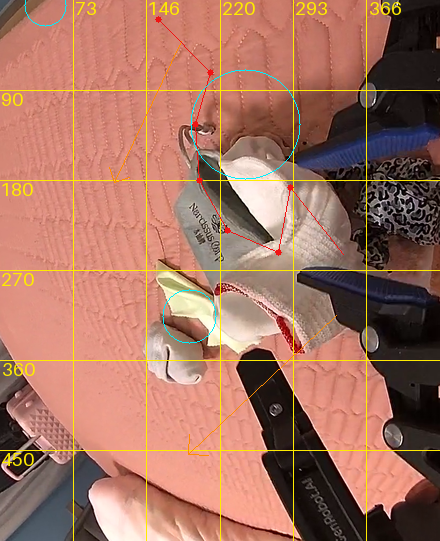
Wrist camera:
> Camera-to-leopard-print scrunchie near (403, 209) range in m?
About 0.135 meters.
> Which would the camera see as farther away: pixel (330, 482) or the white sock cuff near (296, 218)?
The white sock cuff near (296, 218).
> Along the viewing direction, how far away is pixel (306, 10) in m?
About 0.124 meters.
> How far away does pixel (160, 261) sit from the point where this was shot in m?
About 0.275 meters.
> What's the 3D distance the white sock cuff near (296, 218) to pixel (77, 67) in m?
About 0.220 meters.
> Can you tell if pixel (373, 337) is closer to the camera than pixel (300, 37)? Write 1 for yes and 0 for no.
1
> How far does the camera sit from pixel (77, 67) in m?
About 0.212 meters.
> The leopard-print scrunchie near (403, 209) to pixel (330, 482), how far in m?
About 0.121 meters.
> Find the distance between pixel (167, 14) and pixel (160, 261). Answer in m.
About 0.191 meters.
